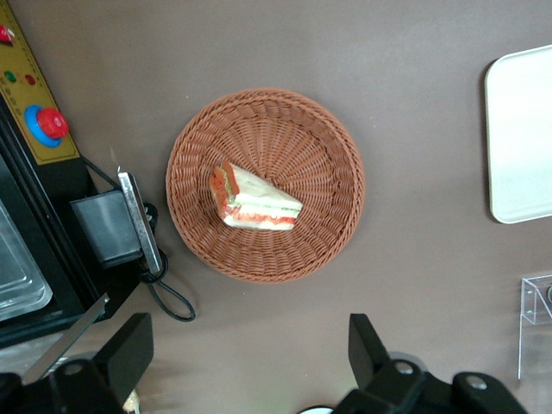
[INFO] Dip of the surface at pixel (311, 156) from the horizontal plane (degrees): 6
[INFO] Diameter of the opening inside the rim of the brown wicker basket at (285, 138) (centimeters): 27.5
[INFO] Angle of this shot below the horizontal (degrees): 76
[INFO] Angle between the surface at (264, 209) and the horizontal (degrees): 46
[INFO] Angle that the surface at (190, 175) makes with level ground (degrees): 60
